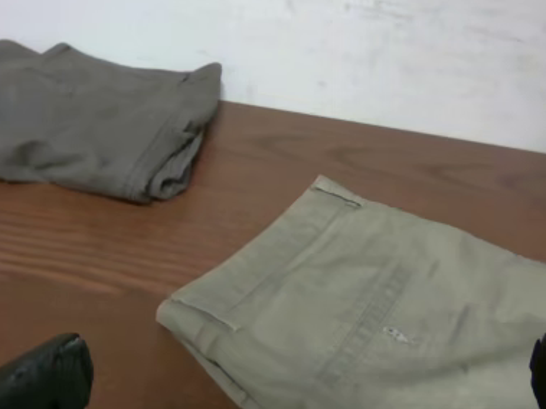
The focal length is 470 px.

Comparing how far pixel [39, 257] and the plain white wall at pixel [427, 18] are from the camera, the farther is the plain white wall at pixel [427, 18].
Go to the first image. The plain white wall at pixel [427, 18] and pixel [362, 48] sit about 8 centimeters from each other.
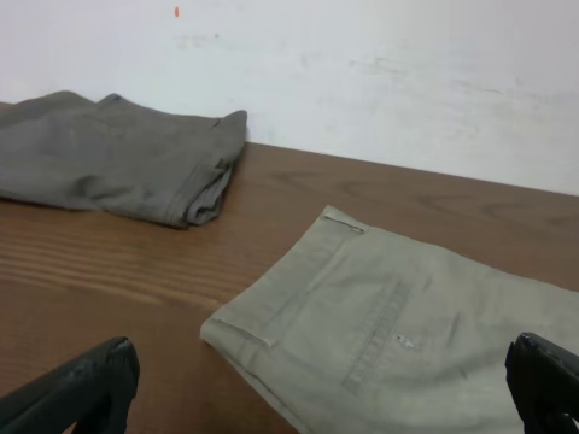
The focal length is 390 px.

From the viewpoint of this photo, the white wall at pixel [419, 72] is 53 centimeters away.
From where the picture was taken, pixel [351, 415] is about 25 centimeters away.
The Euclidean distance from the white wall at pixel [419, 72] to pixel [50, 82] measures 53 centimeters.
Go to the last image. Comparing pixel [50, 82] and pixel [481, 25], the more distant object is pixel [50, 82].
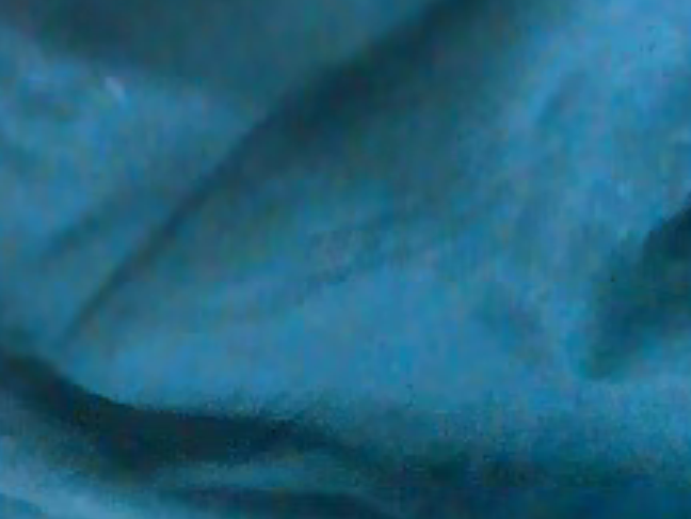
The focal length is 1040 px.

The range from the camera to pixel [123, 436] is 22 centimeters.
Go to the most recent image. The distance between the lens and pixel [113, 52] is 21 centimeters.
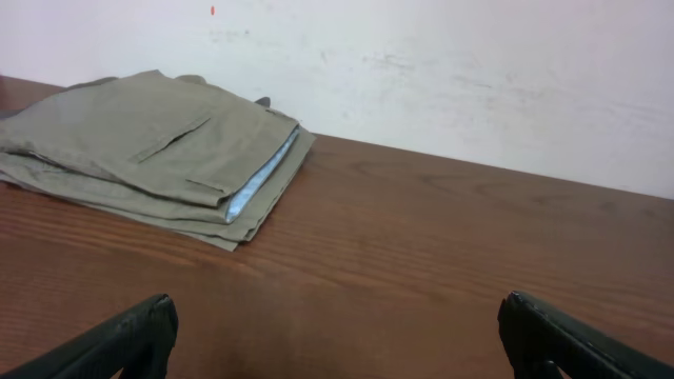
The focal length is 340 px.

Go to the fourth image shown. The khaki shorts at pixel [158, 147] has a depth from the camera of 38 centimeters.
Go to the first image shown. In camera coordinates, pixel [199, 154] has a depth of 48 centimeters.
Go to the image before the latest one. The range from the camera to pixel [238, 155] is 22 centimeters.
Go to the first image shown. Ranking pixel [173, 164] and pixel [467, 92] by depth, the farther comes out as pixel [467, 92].
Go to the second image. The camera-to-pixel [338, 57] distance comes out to 53 centimeters.
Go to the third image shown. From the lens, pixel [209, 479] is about 22 centimeters away.
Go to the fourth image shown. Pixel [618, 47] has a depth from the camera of 52 centimeters.
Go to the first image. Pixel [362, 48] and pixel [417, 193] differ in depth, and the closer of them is pixel [417, 193].
